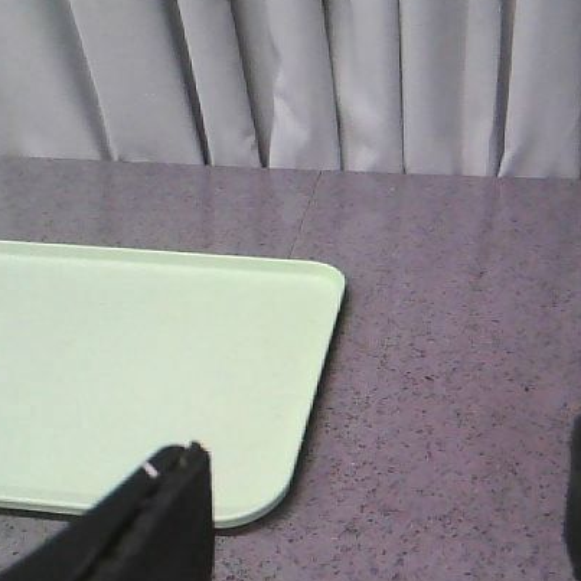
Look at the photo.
The light green tray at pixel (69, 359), left of the hand or right of it?
Left, as far as I can tell.

How far in the gripper's pointing direction does the light green tray lie beyond the fingertips?
Approximately 0.335 metres.

